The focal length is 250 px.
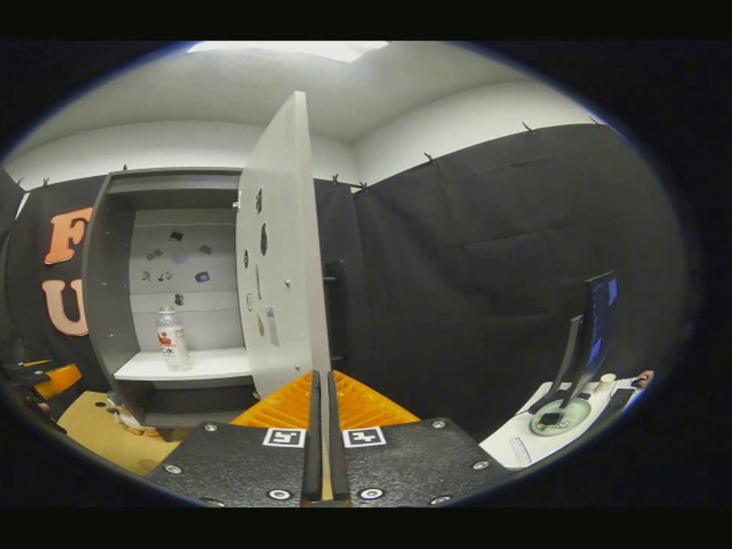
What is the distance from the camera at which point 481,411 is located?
0.917 meters

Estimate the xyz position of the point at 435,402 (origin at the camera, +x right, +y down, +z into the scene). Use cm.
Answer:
(39.8, 74.4, 106.9)

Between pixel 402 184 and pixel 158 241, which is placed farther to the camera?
pixel 402 184

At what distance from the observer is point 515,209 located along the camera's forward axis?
3.074 feet

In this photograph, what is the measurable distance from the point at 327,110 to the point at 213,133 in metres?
1.283

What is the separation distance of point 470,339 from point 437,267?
1.425 ft

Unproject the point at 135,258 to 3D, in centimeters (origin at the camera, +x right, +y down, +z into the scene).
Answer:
(-76.0, -7.2, 53.4)

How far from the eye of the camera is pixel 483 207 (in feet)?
3.429

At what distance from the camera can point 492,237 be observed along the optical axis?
1.013 metres

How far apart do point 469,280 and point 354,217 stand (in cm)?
85.7

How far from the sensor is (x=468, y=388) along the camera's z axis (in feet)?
3.235

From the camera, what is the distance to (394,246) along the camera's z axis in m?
1.379

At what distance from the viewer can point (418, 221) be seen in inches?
50.87

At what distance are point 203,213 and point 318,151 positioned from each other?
7.531 ft

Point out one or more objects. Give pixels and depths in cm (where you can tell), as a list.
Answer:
- cabinet (105, 290)
- bottle (170, 339): 41.4 cm
- door (284, 252)

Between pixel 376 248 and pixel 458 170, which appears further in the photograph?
pixel 376 248

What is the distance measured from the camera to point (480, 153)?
1.044m

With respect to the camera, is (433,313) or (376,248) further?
(376,248)
